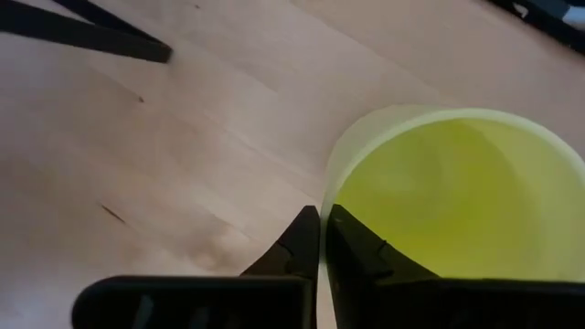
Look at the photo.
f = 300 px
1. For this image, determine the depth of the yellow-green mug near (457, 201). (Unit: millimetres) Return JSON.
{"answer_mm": 152}
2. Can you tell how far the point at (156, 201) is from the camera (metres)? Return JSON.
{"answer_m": 0.207}
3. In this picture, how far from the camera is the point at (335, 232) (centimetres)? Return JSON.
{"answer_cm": 8.2}
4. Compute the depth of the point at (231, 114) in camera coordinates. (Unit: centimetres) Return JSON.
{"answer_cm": 18.5}
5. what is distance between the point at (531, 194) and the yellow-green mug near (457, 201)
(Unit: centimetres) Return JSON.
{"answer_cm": 3.8}
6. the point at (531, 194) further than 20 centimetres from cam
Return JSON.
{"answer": false}
